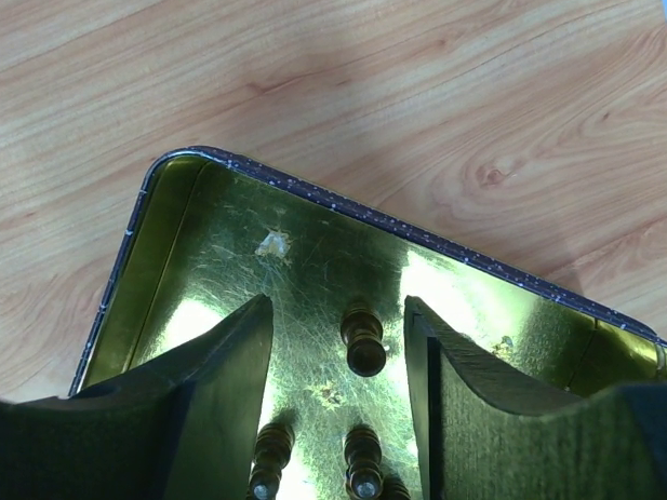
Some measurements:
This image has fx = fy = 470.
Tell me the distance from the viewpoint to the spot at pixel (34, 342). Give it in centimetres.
Looks like 19.0 cm.
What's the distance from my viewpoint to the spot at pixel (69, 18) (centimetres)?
Depth: 16.9 cm.
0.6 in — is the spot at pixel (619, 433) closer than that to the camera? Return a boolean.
False
